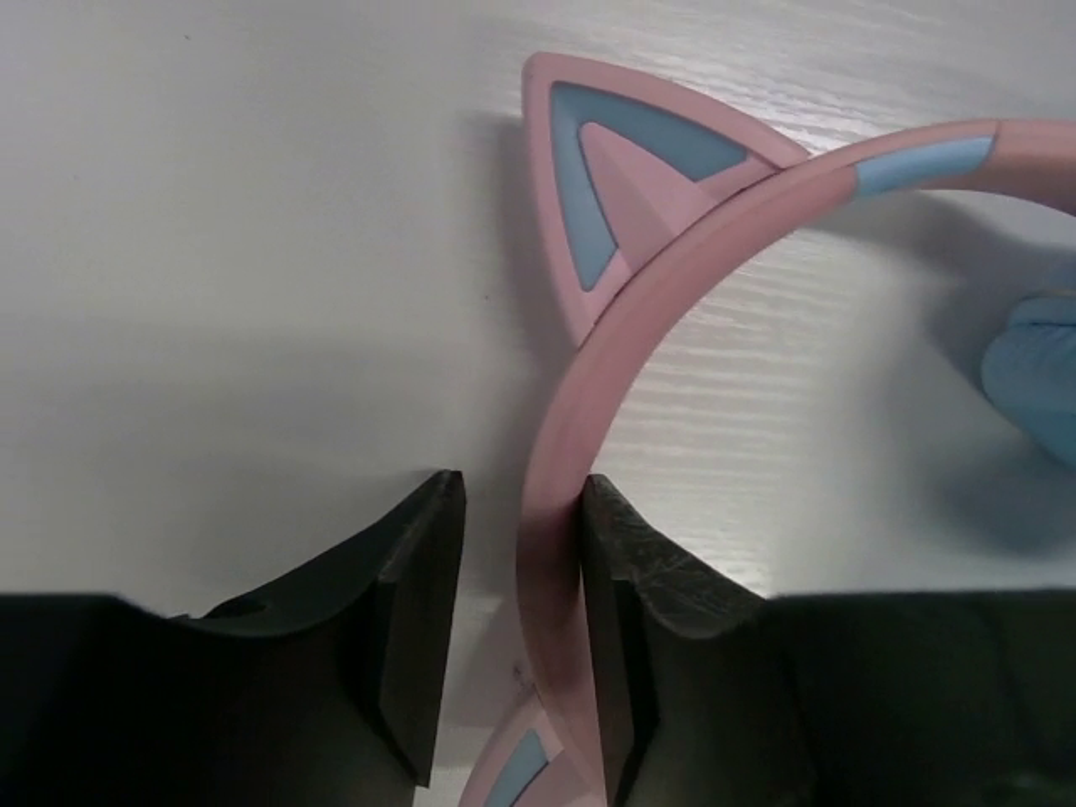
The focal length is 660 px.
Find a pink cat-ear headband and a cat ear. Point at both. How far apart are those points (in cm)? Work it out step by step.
Pink cat-ear headband: pixel (663, 189), depth: about 12.0 cm
Cat ear: pixel (636, 152), depth: about 11.9 cm
Offset in the image plane: about 0.8 cm
Depth offset = 12.0 - 11.9 = 0.1 cm
Straight-line distance = sqrt(offset in the image plane^2 + depth offset^2) = sqrt(0.8^2 + 0.1^2) = 0.8 cm
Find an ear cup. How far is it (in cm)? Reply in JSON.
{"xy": [1029, 365], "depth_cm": 14.0}
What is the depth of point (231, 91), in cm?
12.8
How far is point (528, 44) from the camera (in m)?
0.132
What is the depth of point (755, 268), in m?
0.145
